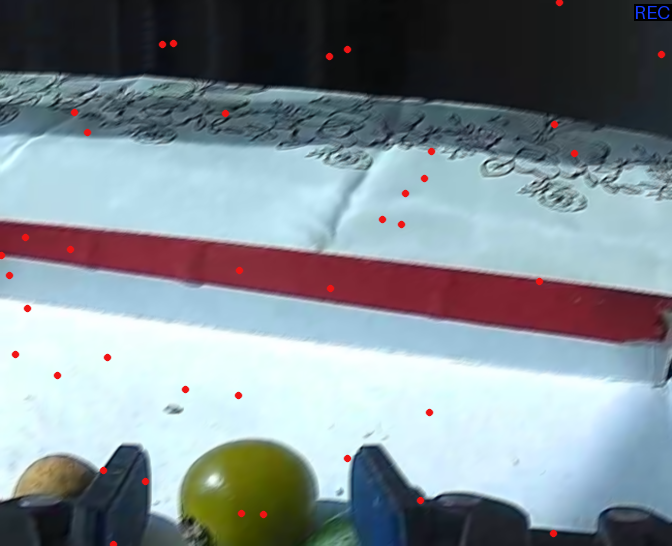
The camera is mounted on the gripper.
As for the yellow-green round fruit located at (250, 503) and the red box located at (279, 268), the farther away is the red box.
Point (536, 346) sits 0.27 meters from the camera.
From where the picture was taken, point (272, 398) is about 0.26 meters away.
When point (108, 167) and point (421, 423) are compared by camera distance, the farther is point (108, 167).
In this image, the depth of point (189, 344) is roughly 0.28 meters.
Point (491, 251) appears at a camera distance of 0.36 meters.
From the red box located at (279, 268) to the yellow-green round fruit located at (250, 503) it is 0.11 meters.
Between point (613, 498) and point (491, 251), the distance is 0.15 meters.
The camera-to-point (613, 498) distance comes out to 0.22 meters.
